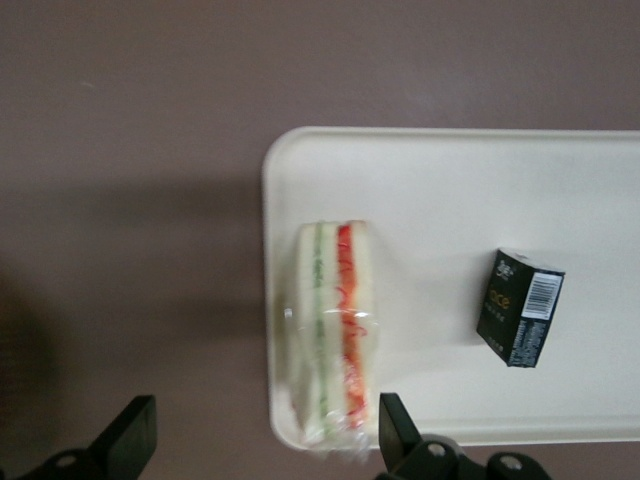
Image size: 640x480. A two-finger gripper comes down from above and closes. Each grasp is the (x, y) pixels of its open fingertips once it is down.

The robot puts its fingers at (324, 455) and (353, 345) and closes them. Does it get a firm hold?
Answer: No

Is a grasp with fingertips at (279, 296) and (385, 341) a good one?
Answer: No

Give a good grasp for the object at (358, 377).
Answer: [[277, 360], [386, 405]]

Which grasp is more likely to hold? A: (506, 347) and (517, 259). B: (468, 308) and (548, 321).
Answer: B

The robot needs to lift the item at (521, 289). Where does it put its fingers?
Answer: [[491, 353], [525, 249]]

